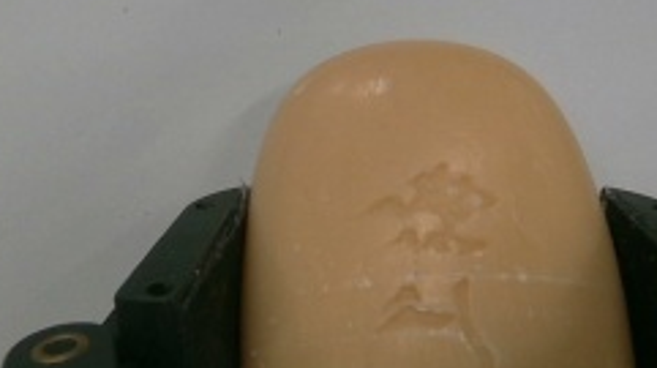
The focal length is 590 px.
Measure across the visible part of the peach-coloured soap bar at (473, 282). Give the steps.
Physical span ≈ 5.2 cm
Opposite edges: (246, 282), (617, 282)
Apparent span = 617 − 246 = 371 px
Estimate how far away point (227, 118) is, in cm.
12.5
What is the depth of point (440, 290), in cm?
7.5
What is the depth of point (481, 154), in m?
0.08
